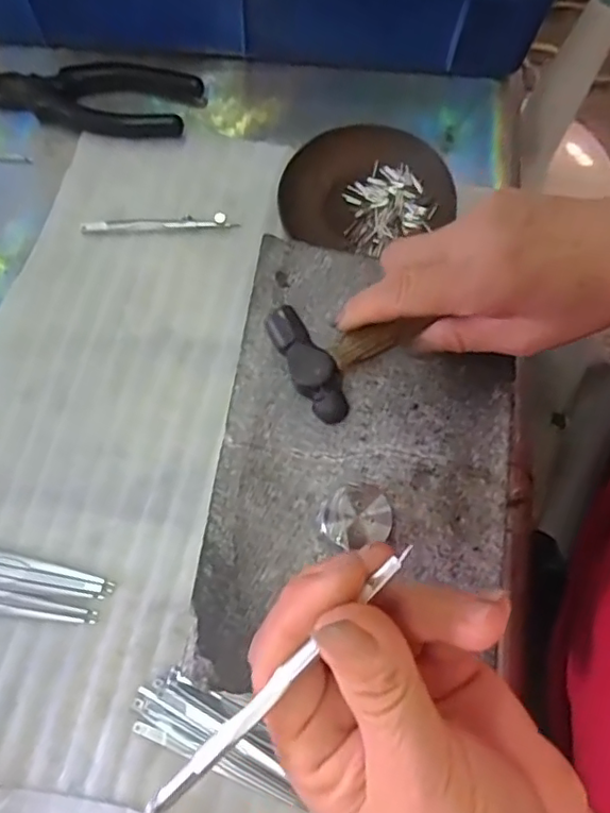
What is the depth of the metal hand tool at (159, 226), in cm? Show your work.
Edges: (80, 227), (239, 224)
Physical span across the line of sight ~ 10.9 cm
Span in the image = sqrt((239 - 80)**2 + (227 - 224)**2) = 159 px
Focal length ~ 590 px
Depth = focal length * physical span / span in the image = 590 * 10.9 / 159 = 40.4 cm
